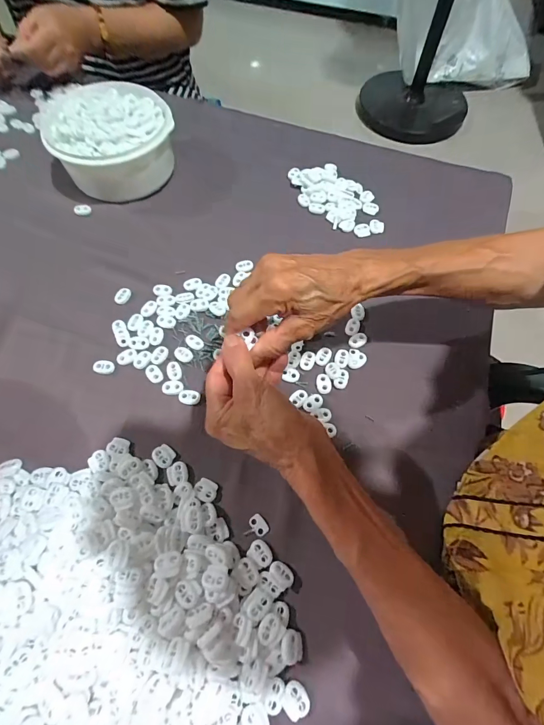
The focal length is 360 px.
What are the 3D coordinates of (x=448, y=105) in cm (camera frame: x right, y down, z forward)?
(70.4, -102.8, 143.0)

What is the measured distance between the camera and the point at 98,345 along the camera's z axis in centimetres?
40.1

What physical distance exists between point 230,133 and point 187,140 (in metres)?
0.07

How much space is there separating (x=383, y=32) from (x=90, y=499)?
2.32 m

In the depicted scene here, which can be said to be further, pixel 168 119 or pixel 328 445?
pixel 168 119

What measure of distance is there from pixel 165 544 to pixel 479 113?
1.90 meters

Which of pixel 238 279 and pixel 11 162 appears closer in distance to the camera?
pixel 238 279

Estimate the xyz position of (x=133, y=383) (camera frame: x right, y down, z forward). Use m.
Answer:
(-0.148, 0.023, 0.381)

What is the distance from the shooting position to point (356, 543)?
23.1 cm

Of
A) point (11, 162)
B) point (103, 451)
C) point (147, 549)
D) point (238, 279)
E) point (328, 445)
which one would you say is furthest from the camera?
point (11, 162)

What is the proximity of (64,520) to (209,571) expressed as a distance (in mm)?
134

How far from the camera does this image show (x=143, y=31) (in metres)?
0.62

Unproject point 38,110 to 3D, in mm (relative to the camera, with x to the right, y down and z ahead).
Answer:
(-371, -400, 568)

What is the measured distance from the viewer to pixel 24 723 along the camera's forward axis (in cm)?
24.3

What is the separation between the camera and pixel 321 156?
0.58 m

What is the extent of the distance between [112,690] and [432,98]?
73.45 inches

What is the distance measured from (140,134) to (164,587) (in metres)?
0.51

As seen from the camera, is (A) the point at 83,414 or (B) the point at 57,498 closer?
(B) the point at 57,498

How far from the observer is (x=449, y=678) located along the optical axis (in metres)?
0.20

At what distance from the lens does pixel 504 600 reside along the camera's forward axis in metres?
0.25

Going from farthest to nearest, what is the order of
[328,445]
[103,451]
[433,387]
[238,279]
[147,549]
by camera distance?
1. [238,279]
2. [433,387]
3. [103,451]
4. [147,549]
5. [328,445]

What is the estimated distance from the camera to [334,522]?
232 millimetres

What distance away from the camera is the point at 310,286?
26.1 cm
